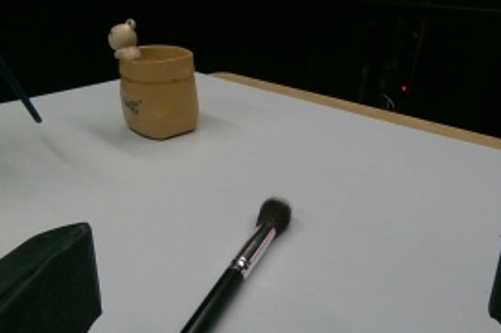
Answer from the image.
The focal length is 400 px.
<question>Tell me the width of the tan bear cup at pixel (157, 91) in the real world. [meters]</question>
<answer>0.075 meters.</answer>
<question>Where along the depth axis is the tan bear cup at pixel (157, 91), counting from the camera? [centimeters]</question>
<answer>37.9 centimeters.</answer>
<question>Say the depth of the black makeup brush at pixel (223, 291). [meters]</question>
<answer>0.204 meters.</answer>
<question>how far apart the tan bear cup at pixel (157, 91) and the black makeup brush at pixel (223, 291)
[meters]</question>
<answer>0.249 meters.</answer>
